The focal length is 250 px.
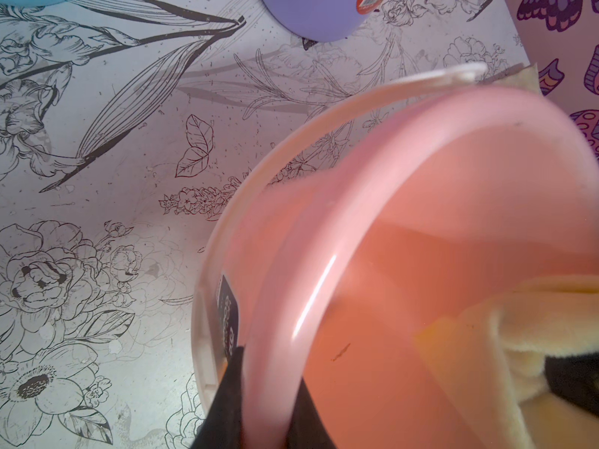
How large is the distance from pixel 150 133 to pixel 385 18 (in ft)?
1.15

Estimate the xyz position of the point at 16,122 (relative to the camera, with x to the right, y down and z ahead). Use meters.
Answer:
(-0.256, -0.087, 0.191)

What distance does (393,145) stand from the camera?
0.07 m

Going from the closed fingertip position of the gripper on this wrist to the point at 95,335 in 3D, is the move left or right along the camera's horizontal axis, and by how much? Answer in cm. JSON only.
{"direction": "left", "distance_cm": 17.1}

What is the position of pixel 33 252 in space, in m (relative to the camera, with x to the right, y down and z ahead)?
(-0.235, 0.024, 0.190)

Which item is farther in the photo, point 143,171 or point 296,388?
point 143,171

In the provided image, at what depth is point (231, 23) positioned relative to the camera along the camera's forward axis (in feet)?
0.91

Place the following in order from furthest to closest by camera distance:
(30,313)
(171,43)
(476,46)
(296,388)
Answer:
1. (476,46)
2. (171,43)
3. (30,313)
4. (296,388)

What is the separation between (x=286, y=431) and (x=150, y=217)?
8.95 inches

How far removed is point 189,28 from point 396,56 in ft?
0.91

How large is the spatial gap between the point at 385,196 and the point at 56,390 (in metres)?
0.30

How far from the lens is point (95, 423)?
7.95 inches

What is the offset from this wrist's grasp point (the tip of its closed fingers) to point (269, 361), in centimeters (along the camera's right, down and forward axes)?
(0.6, -1.6, -3.0)

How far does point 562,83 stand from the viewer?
0.51 meters

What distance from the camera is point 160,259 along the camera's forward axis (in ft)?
0.76

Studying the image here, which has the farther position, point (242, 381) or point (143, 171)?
point (143, 171)

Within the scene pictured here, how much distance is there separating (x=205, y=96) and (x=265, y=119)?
2.73 inches

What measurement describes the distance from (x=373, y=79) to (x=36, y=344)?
0.46m

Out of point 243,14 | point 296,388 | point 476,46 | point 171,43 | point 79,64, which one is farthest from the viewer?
point 476,46

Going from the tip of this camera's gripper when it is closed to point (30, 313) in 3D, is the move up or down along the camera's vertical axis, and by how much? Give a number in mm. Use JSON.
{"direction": "down", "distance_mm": 24}

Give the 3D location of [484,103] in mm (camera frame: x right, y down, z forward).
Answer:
(55, -34, 84)

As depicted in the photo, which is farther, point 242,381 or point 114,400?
point 114,400

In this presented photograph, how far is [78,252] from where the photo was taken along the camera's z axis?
0.670 feet

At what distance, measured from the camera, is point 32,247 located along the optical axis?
0.19 metres

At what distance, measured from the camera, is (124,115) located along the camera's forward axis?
0.23 m

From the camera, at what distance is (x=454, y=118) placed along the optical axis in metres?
0.08

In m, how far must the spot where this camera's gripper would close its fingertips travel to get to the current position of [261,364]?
0.03
